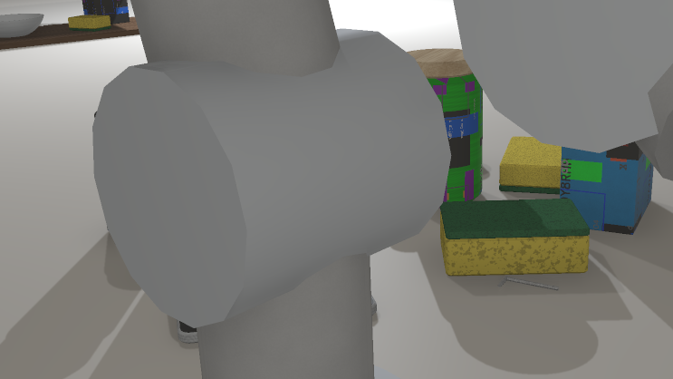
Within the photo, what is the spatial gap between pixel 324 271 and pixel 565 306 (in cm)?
30.0

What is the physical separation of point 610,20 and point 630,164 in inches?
17.42

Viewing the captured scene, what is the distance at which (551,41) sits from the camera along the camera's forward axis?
12.01 inches

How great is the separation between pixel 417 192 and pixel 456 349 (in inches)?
8.31

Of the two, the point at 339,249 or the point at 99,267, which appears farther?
the point at 99,267

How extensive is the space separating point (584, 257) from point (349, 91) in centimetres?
36.3

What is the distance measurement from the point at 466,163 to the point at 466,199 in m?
0.036

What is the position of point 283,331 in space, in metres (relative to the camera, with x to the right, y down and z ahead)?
(-0.023, 0.060, 0.359)

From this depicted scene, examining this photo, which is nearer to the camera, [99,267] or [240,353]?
[240,353]

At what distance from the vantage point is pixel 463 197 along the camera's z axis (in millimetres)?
799

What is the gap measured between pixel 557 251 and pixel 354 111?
35.1cm

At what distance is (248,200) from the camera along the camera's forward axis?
303 mm

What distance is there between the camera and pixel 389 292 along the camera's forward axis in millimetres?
635

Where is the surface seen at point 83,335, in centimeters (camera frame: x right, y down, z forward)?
(-17.7, 10.2, 59.5)

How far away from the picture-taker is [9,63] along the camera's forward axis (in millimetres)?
1737

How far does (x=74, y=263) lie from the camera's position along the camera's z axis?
2.359 feet

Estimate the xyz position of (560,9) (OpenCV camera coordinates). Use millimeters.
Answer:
(80, -64, 299)

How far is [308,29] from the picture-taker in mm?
344

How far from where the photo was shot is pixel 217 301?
0.329 m

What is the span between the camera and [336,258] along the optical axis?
1.169 feet
